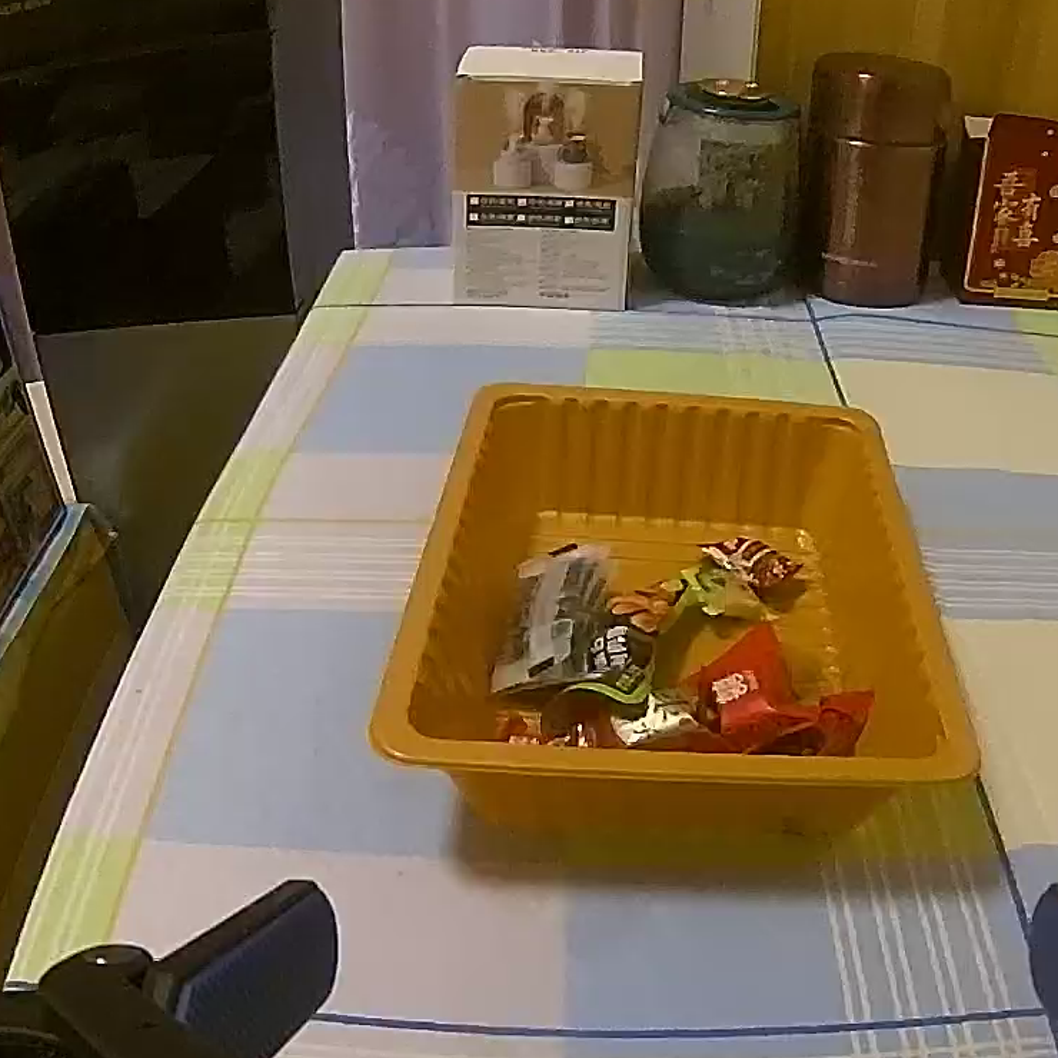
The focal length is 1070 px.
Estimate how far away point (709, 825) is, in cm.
40.9
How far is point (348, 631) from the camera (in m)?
0.49
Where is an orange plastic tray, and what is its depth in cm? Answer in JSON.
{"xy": [645, 478], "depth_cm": 57.1}
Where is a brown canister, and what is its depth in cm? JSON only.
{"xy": [875, 110], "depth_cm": 73.6}
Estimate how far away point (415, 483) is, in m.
0.59
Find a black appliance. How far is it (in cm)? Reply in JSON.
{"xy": [169, 105], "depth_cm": 81.2}
